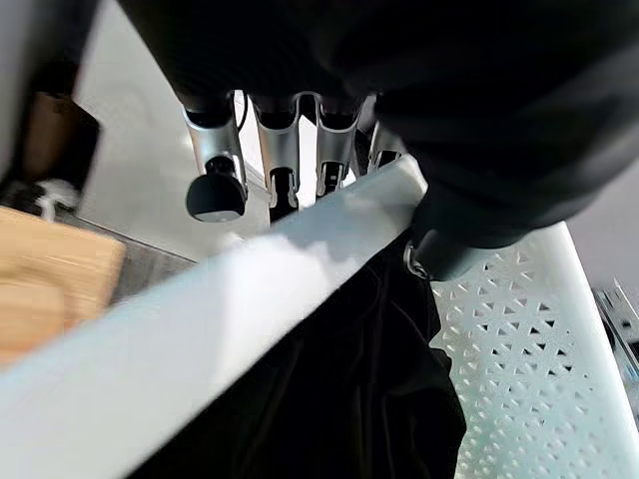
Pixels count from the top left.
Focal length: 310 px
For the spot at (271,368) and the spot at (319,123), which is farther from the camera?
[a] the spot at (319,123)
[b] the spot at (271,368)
a
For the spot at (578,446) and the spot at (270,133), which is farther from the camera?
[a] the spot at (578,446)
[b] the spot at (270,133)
a
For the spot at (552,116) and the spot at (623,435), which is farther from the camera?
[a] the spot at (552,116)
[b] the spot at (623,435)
b
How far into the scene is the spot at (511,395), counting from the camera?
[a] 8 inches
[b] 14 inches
a
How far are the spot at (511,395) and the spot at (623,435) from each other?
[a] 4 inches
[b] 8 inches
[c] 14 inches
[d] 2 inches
d
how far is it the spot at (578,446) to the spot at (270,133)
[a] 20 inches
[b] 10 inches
b
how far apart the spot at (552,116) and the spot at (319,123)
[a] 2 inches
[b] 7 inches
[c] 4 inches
c
